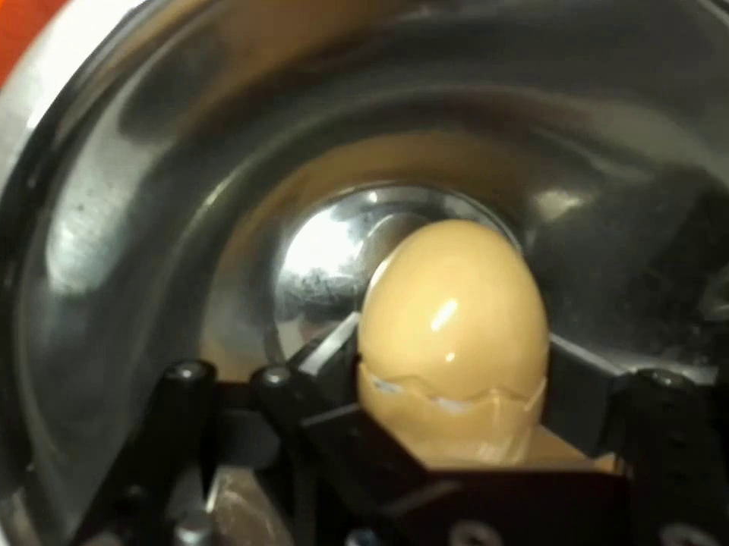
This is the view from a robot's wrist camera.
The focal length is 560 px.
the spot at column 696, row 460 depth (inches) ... 3.7
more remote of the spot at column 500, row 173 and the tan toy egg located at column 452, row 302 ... spot at column 500, row 173
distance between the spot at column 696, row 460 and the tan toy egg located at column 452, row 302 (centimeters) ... 5.6
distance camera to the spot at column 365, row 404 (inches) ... 5.4
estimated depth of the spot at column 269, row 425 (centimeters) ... 11.0
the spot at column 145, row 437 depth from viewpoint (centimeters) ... 9.8
